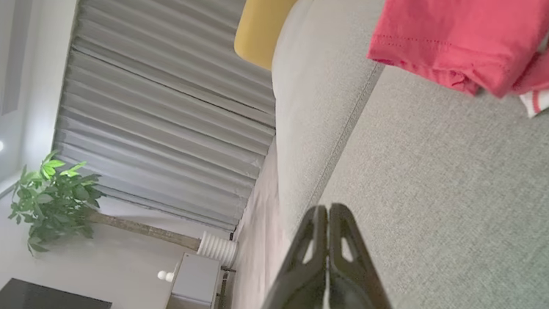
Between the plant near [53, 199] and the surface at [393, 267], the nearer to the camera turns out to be the surface at [393, 267].
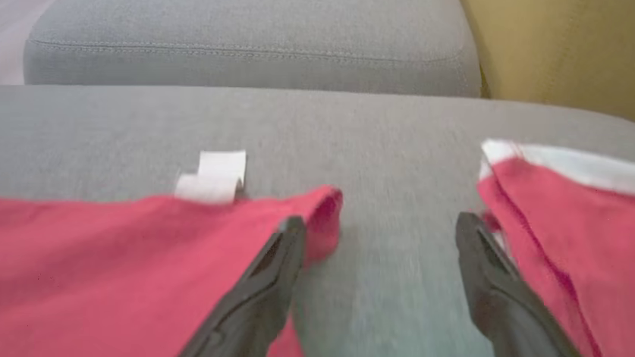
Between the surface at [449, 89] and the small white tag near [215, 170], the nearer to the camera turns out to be the small white tag near [215, 170].
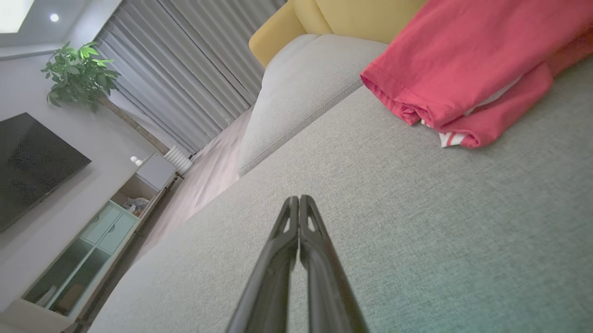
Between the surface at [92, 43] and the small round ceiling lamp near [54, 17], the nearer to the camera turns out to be the small round ceiling lamp near [54, 17].
